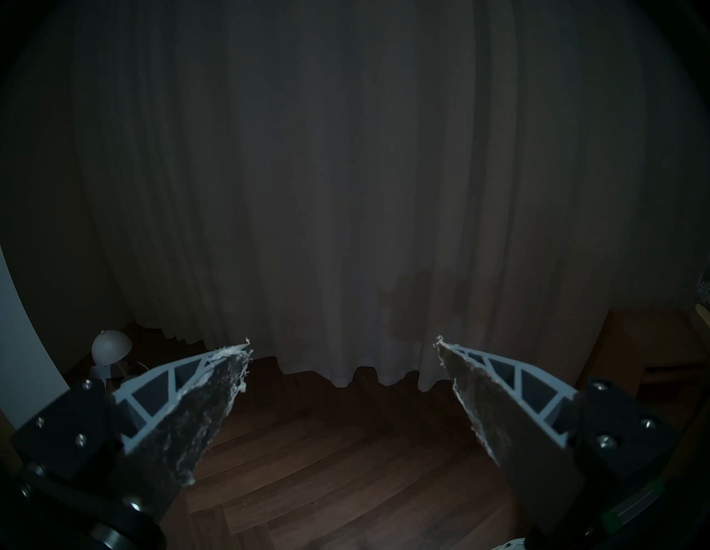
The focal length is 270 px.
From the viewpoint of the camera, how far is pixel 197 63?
722mm

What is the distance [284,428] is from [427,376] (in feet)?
1.856

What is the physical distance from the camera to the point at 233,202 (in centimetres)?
90.6

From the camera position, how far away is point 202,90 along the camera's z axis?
75.9 centimetres

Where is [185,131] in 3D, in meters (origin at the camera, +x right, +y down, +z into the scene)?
(-0.557, -0.482, 0.836)

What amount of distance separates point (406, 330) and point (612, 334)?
0.691 m

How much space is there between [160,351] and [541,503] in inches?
66.04

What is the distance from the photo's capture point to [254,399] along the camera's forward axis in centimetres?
104.4

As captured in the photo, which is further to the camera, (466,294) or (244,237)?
(244,237)

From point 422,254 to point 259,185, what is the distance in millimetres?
559

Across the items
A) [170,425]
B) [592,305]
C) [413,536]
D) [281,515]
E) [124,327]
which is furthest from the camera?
[124,327]

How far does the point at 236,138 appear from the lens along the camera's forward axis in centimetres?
79.3

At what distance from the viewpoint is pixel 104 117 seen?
2.971ft

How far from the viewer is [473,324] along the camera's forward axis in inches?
33.36

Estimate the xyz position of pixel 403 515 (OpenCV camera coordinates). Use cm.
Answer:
(15.1, 66.5, 63.9)

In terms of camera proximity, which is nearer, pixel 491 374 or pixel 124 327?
pixel 491 374

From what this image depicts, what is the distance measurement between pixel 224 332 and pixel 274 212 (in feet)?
2.238

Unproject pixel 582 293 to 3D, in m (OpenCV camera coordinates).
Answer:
(0.709, 0.063, 0.728)

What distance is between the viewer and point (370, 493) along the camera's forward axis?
0.707m

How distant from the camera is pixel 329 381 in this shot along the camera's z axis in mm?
1117

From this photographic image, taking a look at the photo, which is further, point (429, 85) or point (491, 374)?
point (429, 85)

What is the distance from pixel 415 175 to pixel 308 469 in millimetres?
940

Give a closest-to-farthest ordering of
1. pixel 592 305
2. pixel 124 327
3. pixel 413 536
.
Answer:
pixel 413 536 < pixel 592 305 < pixel 124 327
